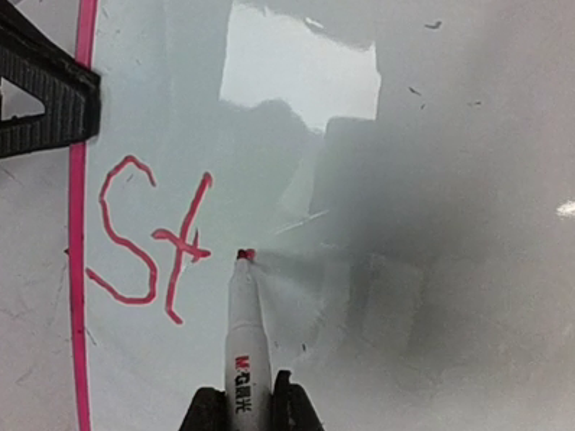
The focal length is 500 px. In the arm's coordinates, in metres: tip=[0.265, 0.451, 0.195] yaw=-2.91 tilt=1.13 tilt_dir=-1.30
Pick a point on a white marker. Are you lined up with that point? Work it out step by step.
White marker: pixel (249, 381)
Spot straight below the gripper: (258, 404)
Error right in the picture ≈ -0.001 m
Error up in the picture ≈ 0.002 m
Picture right, in the arm's axes = (cos(yaw), sin(yaw)) = (cos(-2.91), sin(-2.91)) = (-0.973, -0.230)
Picture up, in the arm's axes = (-sin(yaw), cos(yaw)) = (0.230, -0.973)
Move = error right × picture right + error up × picture up = -0.001 × (-0.973, -0.230) + 0.002 × (0.230, -0.973) = (0.001, -0.002) m
Target = tip + move = (0.265, 0.451) + (0.001, -0.002) = (0.266, 0.449) m
Distance to move = √(0.001² + (-0.002)²) = 0.002 m
Lined up (within 0.02 m)? 0.002 < 0.02, so yes
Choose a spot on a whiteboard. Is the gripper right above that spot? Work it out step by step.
Whiteboard: pixel (435, 101)
Spot straight below the gripper: (258, 404)
Error right in the picture ≈ 0.048 m
Error up in the picture ≈ 0.067 m
Picture right, in the arm's axes = (cos(yaw), sin(yaw)) = (cos(-2.91), sin(-2.91)) = (-0.973, -0.230)
Picture up, in the arm's axes = (-sin(yaw), cos(yaw)) = (0.230, -0.973)
Move = error right × picture right + error up × picture up = 0.048 × (-0.973, -0.230) + 0.067 × (0.230, -0.973) = (-0.031, -0.076) m
Target = tip + move = (0.265, 0.451) + (-0.031, -0.076) = (0.234, 0.375) m
Distance to move = √((-0.031)² + (-0.076)²) = 0.082 m
Lined up (within 0.02 m)? 0.082 ≥ 0.02, so no
